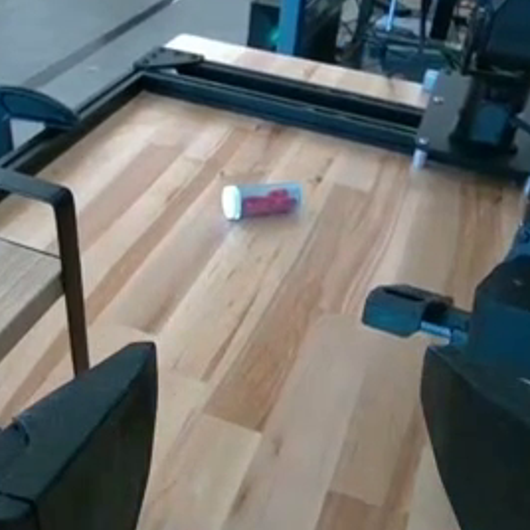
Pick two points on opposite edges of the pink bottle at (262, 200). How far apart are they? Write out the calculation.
Real size ≈ 6.9 cm
Opposite edges: (220, 203), (301, 199)
Apparent size = sqrt((301 - 220)^2 + (203 - 199)^2) = 81 px
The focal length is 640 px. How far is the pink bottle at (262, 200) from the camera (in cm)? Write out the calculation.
Depth = focal length * real size / apparent size = 640 * 6.9 / 81 = 54.5 cm
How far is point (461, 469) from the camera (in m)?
0.092
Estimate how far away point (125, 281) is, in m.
0.462
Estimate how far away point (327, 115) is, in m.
0.657
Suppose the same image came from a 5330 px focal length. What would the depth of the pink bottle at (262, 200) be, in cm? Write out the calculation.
Depth = focal length * real size / apparent size = 5330 * 6.9 / 81 = 454.0 cm
